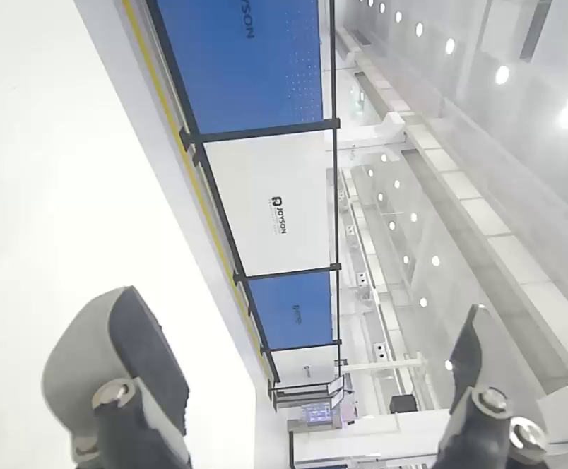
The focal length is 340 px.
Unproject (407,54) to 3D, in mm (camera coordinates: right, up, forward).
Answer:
(2407, 3401, 6603)

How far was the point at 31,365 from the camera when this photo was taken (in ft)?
0.777

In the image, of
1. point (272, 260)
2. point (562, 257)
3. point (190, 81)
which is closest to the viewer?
point (190, 81)

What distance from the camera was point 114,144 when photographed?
0.412 m

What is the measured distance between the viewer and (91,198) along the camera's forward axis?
34.9cm

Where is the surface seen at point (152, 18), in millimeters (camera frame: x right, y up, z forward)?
(-755, 1229, 2150)

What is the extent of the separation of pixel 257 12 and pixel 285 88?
406mm

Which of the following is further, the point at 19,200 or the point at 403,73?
the point at 403,73

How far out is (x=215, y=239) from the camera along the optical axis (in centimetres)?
263.5

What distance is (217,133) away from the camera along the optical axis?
8.046 ft

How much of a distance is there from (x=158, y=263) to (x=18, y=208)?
21.4 cm

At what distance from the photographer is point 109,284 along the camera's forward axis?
1.144ft

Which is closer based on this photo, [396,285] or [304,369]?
[304,369]

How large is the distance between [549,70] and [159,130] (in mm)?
4113

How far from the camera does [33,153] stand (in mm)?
288

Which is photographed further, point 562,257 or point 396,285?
point 396,285

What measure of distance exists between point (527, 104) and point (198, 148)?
3.883m

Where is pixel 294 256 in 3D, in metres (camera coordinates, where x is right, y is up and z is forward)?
(0.090, -0.192, 2.628)

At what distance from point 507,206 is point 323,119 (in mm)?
3098

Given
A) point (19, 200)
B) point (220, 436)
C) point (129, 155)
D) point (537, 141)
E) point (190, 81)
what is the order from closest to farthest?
point (19, 200) < point (129, 155) < point (220, 436) < point (190, 81) < point (537, 141)

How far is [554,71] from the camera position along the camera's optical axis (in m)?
3.514

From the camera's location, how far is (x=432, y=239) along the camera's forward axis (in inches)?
213.55

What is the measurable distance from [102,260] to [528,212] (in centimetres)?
450.8
